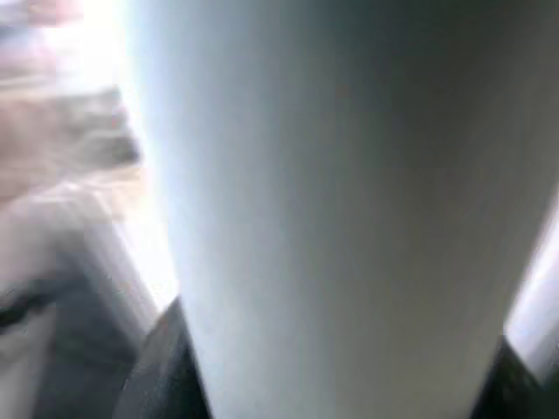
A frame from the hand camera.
[request] Could you estimate how far pixel (363, 196) is from the camera in centimeters?
[reply] 4.2 cm
[request] Check: pixel (277, 16) nearer than 2 cm to camera? (Y/N)
[reply] N
[request] Taking 8 cm as the threshold, is pixel (265, 258) beyond it from the camera? (Y/N)
[reply] N
[request] what is distance of pixel (279, 374) to the camera
Report lengths in centimeters.
[reply] 5.8 cm
